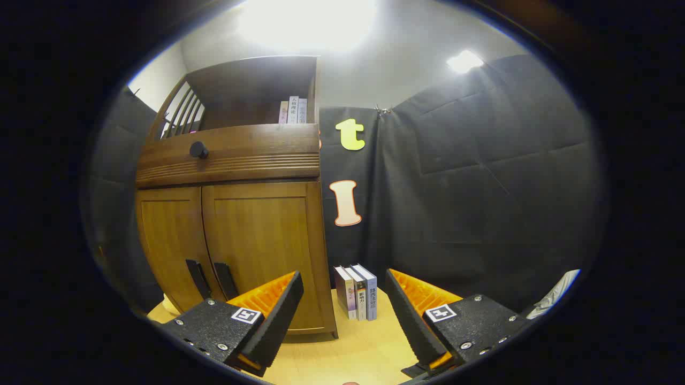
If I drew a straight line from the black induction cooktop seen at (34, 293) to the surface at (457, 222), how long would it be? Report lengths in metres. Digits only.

Black induction cooktop not found.

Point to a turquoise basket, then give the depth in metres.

Not in view.

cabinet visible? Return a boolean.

True

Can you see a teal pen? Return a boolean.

False

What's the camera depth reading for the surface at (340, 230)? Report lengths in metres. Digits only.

0.871

